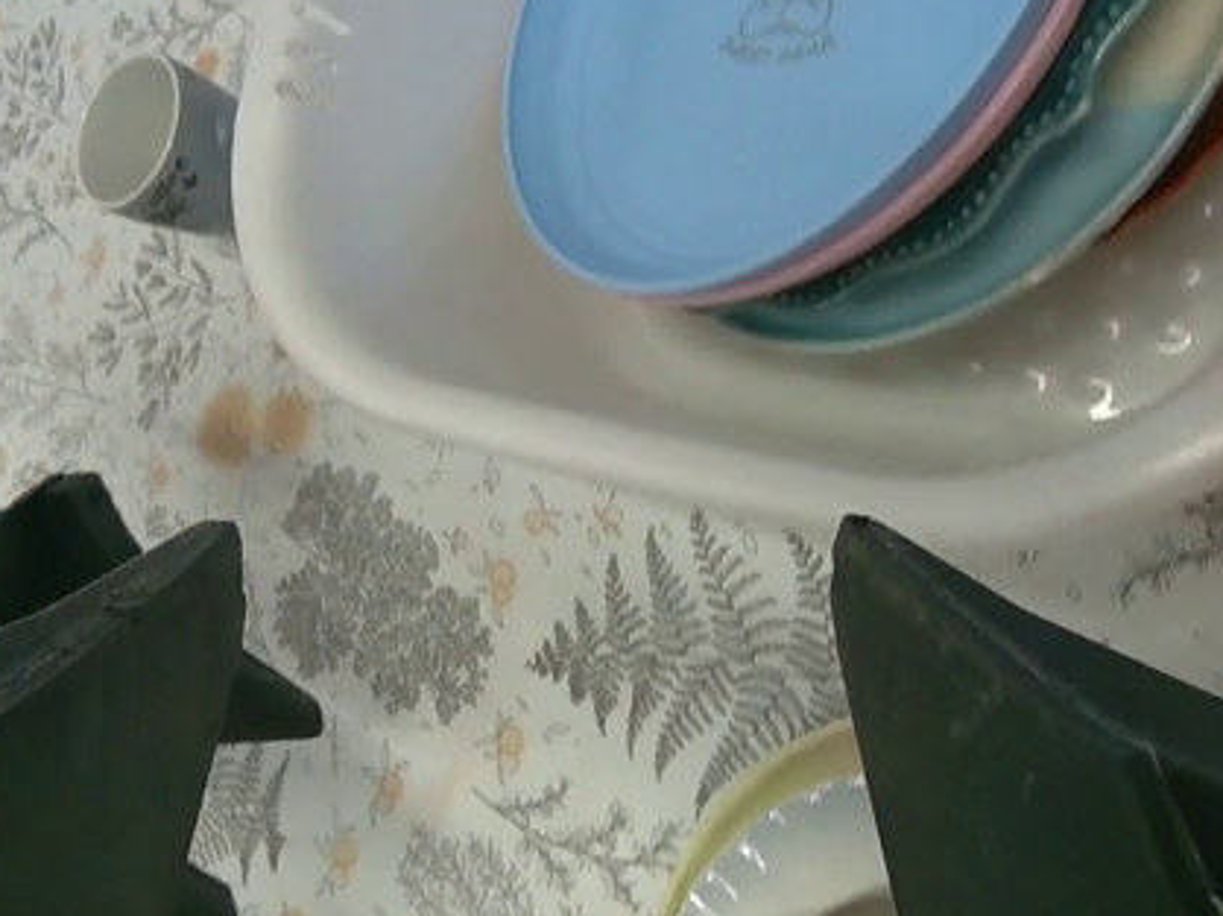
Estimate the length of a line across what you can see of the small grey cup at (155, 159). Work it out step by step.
Actual span: about 6.8 cm
Edges: (154, 222), (158, 55)
Span in the image = sqrt((158 - 154)^2 + (222 - 55)^2) = 167 px
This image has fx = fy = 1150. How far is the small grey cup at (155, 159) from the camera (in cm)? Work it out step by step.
Distance from the camera = focal length * actual span / span in the image = 1150 * 6.8 / 167 = 46.8 cm
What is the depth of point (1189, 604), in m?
0.302
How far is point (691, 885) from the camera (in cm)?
34.2
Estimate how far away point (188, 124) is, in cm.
45.8
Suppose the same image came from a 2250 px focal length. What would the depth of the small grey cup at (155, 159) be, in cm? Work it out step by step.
Distance from the camera = focal length * actual span / span in the image = 2250 * 6.8 / 167 = 91.6 cm
